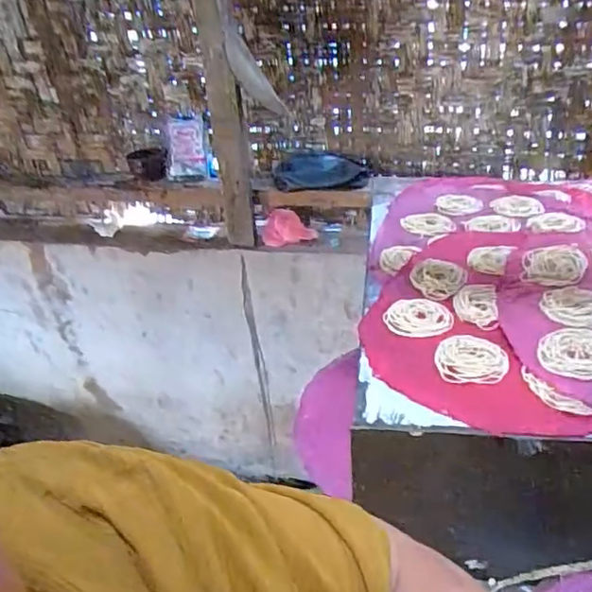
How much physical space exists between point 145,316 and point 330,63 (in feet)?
2.380

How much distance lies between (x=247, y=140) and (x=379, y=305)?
0.730 m

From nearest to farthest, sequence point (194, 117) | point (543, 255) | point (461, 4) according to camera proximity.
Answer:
point (543, 255) < point (461, 4) < point (194, 117)

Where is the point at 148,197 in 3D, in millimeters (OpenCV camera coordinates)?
(-324, -218, 1296)

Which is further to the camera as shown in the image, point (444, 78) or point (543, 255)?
point (444, 78)

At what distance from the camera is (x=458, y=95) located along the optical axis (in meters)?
1.222

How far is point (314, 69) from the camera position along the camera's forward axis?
48.89 inches

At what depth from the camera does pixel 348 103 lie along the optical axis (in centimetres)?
126.5

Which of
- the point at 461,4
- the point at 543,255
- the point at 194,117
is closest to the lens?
the point at 543,255

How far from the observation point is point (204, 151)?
1.308m

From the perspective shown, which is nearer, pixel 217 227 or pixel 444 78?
pixel 444 78

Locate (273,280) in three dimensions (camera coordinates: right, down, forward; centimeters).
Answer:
(-5.1, -3.6, 134.5)

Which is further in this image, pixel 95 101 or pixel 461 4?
pixel 95 101

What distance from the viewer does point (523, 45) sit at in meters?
1.145

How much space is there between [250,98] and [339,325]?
550mm

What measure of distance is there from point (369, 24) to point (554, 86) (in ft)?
1.279

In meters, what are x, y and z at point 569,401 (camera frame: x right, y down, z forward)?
(0.259, 0.100, 0.557)

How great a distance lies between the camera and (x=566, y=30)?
3.662 feet

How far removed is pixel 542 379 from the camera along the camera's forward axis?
0.584 metres

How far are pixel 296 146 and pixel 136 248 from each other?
1.415 ft

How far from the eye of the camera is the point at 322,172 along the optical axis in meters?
1.258

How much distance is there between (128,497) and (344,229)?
1.130 meters

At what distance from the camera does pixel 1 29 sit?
4.005 ft
